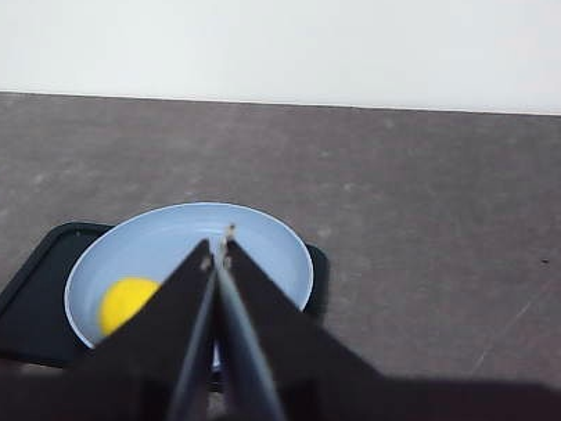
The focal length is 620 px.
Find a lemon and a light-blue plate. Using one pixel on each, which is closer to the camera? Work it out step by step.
Lemon: at (128, 295), depth ≈ 44.3 cm
Light-blue plate: at (146, 247), depth ≈ 55.4 cm
Comparison: 44.3 < 55.4
Closer to the camera: lemon
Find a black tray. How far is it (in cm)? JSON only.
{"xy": [22, 327], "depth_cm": 49.9}
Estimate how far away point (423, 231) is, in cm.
57.9
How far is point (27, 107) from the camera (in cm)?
87.7
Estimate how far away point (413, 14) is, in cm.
74.5
